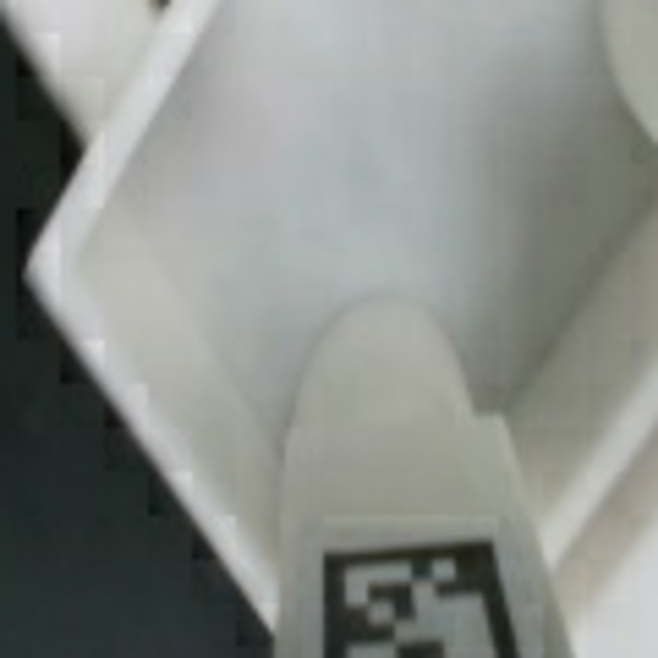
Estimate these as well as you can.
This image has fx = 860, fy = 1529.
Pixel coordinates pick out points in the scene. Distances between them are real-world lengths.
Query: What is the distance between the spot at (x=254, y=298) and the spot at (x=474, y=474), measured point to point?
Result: Approximately 6.2 cm.
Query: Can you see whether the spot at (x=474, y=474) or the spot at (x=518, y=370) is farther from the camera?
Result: The spot at (x=518, y=370).
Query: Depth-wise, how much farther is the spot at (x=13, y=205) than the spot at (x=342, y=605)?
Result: Approximately 6.4 cm.
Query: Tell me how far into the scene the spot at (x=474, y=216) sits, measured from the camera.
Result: Approximately 14.5 cm.
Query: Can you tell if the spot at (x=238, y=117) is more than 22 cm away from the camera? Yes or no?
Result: No.
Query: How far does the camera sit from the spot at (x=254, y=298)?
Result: Approximately 14.7 cm.
